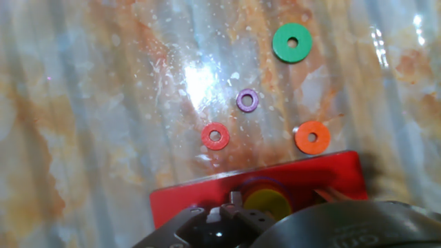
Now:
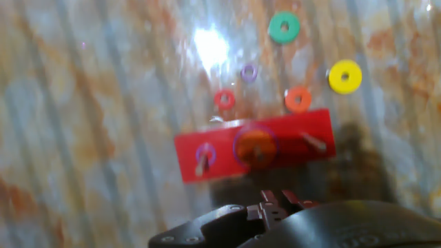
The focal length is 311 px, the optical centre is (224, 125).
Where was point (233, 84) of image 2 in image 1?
[226, 115]
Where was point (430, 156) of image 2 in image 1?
out of view
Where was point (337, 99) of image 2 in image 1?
[363, 138]
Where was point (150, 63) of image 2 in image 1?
[117, 88]
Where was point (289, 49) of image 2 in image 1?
[298, 71]
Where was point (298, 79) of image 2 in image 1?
[311, 110]
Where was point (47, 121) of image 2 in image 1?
out of view
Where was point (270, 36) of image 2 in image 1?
[274, 54]
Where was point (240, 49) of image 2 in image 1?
[236, 71]
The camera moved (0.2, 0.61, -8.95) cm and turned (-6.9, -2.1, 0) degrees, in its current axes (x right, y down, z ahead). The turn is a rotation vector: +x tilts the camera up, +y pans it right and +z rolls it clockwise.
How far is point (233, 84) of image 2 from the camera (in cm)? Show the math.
Match in image 1: (226, 115)
Lens distortion: small
Corrected for the turn = (226, 115) rotated by (6.9, 2.1, 0) degrees = (238, 77)
Disparity in y = 77 - 84 = -7 px, too small to triangulate
Estimated depth: about 36.0 cm
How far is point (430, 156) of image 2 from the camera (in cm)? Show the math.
Match in image 1: out of view, so can't triangulate
Estimated depth: about 36.6 cm
